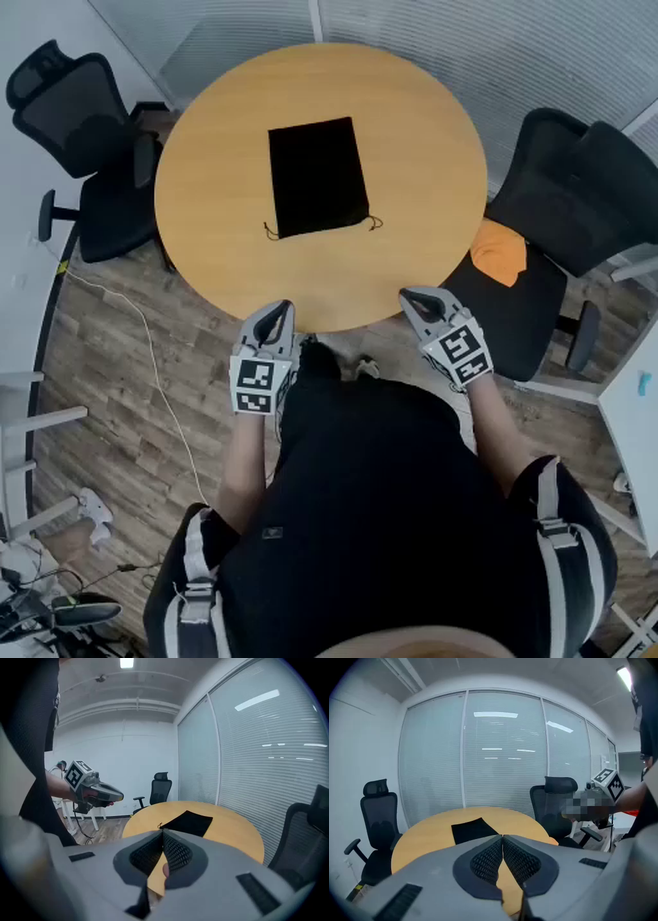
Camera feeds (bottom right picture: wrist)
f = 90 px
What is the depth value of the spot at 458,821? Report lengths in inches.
25.2 in
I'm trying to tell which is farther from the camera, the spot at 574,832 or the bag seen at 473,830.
the spot at 574,832
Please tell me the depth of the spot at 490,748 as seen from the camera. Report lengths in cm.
94.3 cm
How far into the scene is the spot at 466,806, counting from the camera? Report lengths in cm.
101.6 cm
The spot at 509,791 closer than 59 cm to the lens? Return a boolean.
false
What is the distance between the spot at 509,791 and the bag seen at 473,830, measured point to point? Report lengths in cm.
64.3 cm
